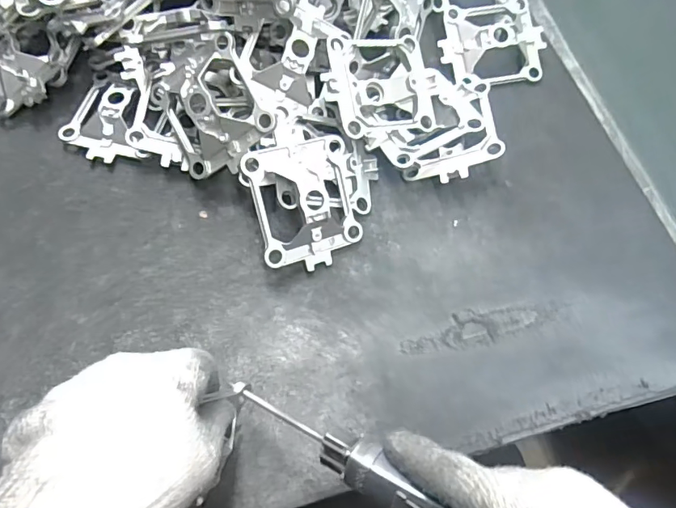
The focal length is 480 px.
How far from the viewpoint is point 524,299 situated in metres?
0.447

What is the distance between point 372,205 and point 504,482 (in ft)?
0.946

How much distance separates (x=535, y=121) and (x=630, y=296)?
0.677 ft

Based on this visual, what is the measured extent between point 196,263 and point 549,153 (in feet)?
1.235

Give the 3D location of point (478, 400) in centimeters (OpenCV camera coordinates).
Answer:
(11.7, 12.3, 40.5)

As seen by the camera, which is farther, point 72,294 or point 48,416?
point 72,294

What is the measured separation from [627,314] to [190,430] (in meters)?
0.389

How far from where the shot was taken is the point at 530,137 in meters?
0.516

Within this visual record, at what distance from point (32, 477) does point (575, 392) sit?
0.390m

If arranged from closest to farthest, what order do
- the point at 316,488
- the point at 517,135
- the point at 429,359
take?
the point at 316,488
the point at 429,359
the point at 517,135

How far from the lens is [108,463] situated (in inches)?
9.25

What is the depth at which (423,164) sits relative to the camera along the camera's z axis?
1.577 ft

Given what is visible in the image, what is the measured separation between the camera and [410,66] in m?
0.477

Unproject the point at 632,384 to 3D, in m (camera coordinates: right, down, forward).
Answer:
(0.251, 0.111, 0.413)

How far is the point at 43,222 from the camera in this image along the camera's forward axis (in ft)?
1.520

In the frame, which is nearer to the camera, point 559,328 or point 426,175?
point 559,328

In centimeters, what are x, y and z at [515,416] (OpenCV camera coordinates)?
(14.7, 13.5, 40.0)

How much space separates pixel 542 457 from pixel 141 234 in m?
0.961

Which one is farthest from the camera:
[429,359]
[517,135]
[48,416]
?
[517,135]

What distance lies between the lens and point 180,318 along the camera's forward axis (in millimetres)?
429

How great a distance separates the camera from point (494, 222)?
476 millimetres

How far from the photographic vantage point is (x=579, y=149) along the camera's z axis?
0.508m

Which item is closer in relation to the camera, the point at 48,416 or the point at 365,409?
the point at 48,416
